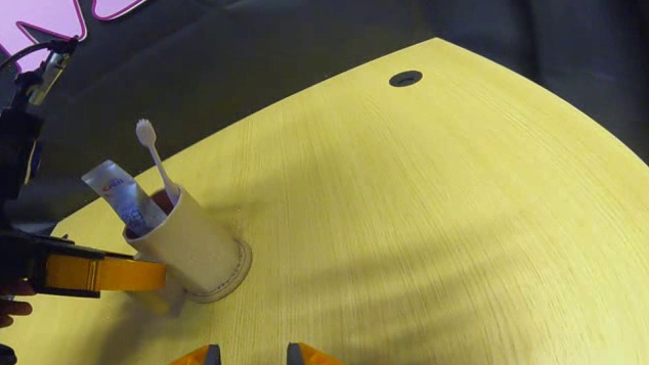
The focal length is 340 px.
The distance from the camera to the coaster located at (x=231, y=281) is 29.4 centimetres.
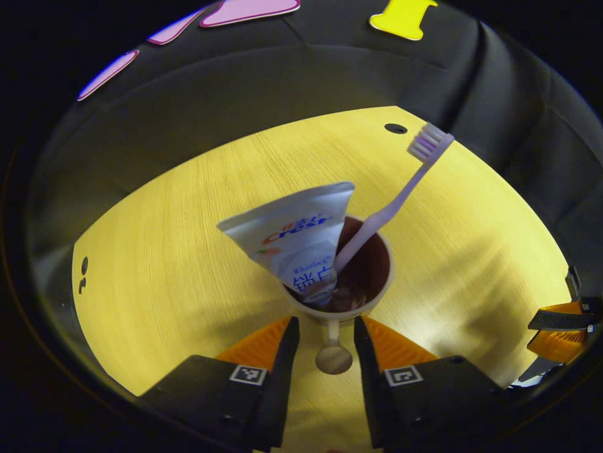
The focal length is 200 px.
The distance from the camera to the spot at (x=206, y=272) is 24.4 centimetres.
